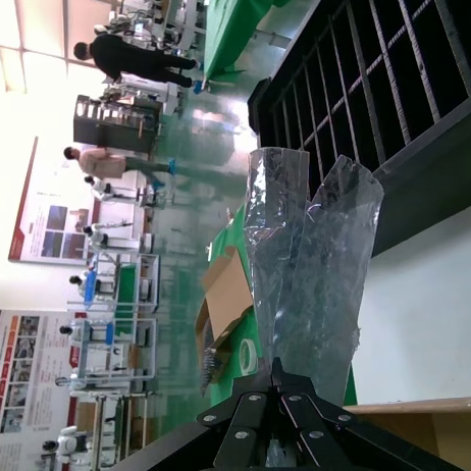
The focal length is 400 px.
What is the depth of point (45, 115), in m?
8.020
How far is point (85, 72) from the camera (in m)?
7.648
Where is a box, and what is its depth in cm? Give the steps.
Position in the image: (228, 298)
Endpoints: (218, 347), (234, 246)
Size in the image = √((234 - 218)² + (347 - 246)²) = 102 px
Physical size ≈ 31.1 cm
Distance = focal length · physical size / size in the image = 400 · 31.1 / 102 = 122.0 cm
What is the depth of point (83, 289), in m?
6.734
